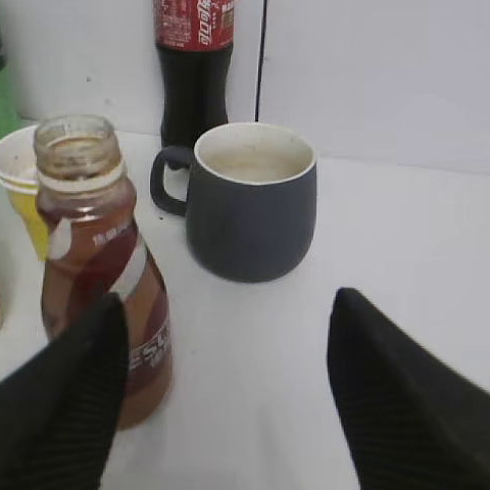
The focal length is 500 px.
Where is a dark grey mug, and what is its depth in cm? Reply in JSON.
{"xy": [248, 209], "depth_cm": 29.4}
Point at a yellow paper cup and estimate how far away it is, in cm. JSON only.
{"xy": [12, 158], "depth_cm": 30.6}
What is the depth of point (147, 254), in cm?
21.4
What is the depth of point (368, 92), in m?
0.428
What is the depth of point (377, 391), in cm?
9.0
